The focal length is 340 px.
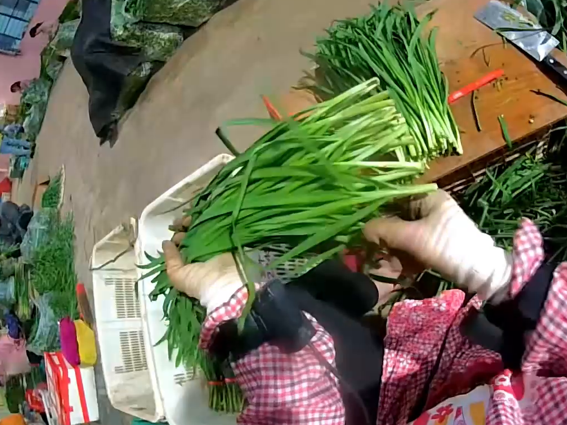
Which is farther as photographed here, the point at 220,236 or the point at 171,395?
the point at 171,395

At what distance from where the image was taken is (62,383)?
5.452 feet

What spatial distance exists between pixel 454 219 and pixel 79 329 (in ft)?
7.529

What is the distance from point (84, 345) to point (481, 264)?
2362mm

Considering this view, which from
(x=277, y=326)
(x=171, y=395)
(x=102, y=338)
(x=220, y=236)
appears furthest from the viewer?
(x=102, y=338)

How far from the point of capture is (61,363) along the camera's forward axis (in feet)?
5.699

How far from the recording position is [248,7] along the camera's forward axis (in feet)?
4.489

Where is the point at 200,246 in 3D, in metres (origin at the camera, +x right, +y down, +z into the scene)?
(-0.090, 0.036, 0.366)

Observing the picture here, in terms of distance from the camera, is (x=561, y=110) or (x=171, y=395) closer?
(x=561, y=110)

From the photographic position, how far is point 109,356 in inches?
44.96

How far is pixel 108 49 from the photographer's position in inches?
57.56

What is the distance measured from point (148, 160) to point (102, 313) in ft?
2.910

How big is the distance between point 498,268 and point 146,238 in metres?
0.912

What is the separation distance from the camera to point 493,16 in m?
0.487

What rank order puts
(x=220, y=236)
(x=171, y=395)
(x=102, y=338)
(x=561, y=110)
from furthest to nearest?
(x=102, y=338)
(x=171, y=395)
(x=561, y=110)
(x=220, y=236)

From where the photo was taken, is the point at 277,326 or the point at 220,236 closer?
the point at 277,326

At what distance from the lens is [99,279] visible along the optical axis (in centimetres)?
120.1

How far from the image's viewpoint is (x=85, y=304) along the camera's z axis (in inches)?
78.58

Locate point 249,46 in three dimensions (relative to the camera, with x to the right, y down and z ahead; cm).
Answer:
(-15.7, -70.8, 134.2)

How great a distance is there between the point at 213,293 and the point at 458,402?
0.263m

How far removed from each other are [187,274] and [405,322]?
33.2 centimetres

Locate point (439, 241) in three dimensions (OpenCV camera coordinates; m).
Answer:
(0.129, 0.023, 0.265)

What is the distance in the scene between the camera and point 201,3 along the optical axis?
1475 mm
